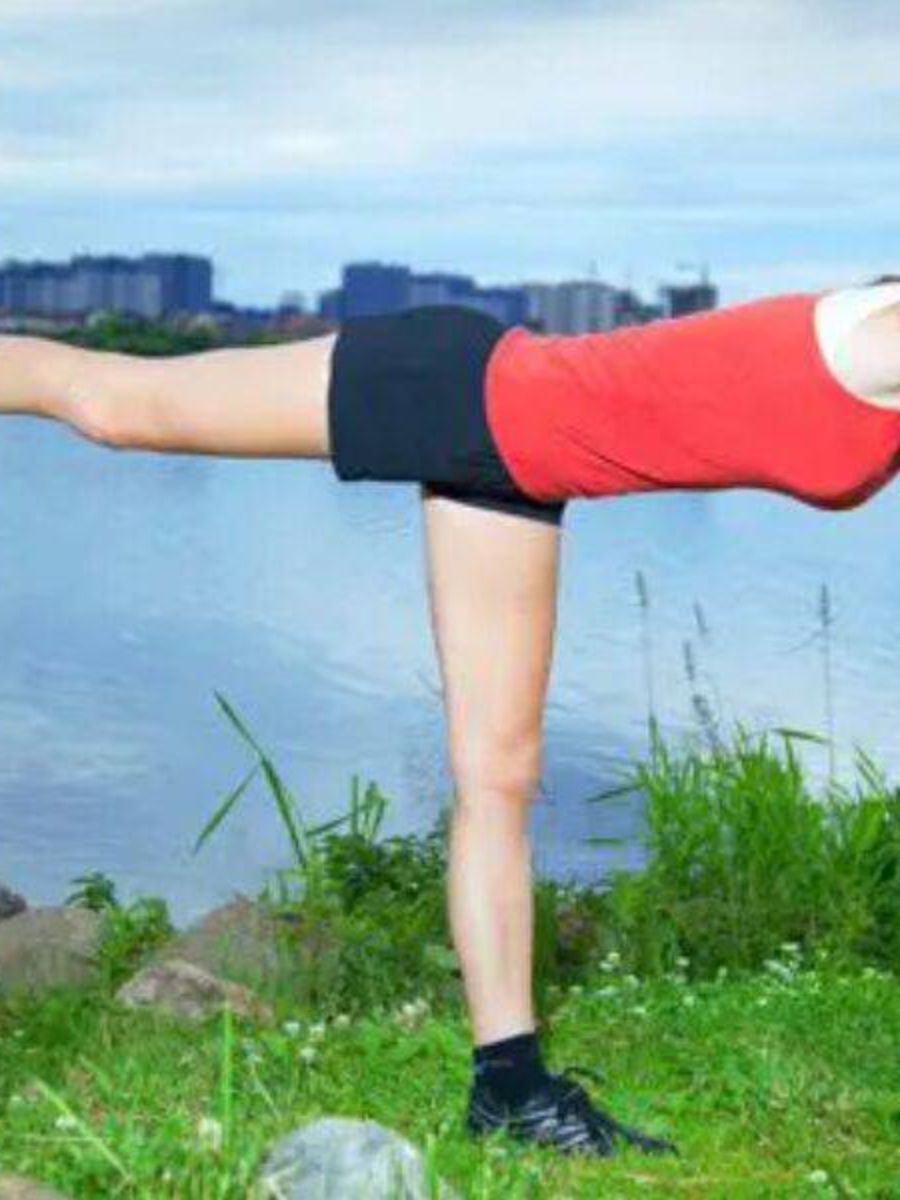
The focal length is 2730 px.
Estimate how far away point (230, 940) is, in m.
6.54
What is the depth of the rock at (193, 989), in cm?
612.9
